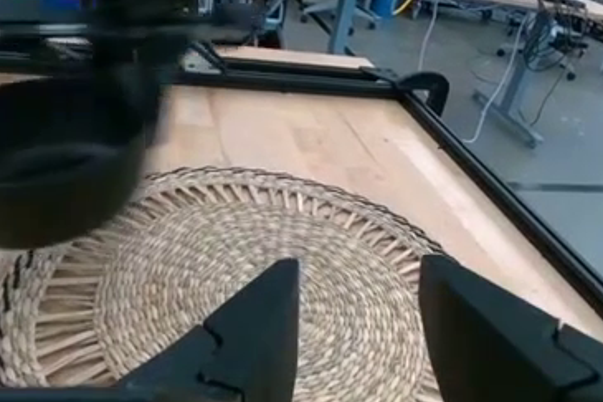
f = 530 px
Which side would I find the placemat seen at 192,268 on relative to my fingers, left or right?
Hmm, left.
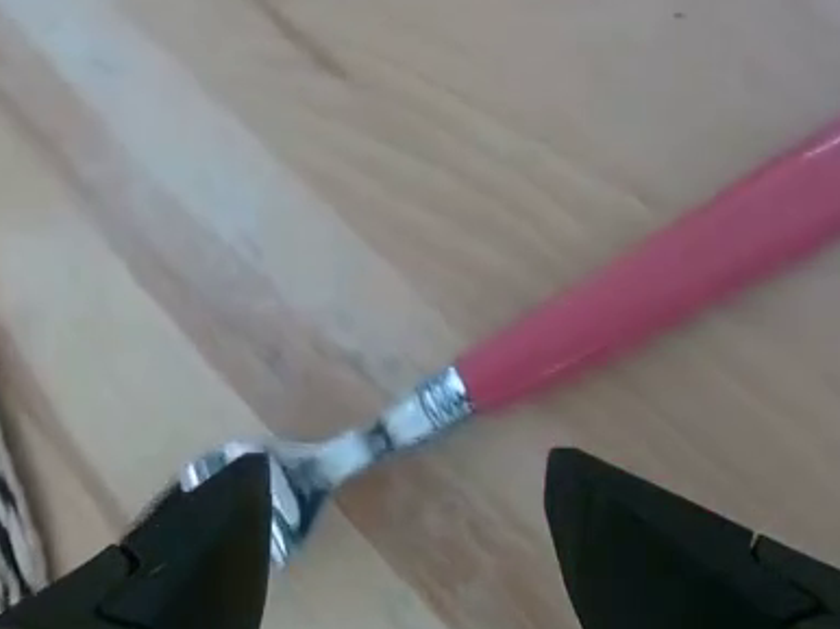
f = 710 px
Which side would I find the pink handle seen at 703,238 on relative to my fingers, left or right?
Hmm, right.
